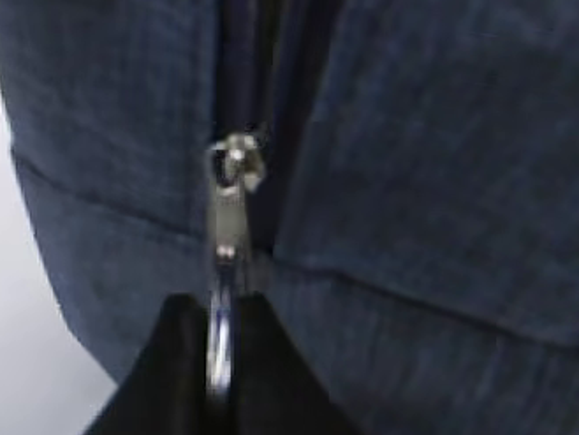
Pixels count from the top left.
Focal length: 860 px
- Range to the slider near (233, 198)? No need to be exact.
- 115 mm.
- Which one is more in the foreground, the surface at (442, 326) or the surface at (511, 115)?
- The surface at (511, 115).
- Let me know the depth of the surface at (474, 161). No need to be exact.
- 92 mm.
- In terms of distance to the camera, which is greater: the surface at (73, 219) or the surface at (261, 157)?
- The surface at (73, 219).
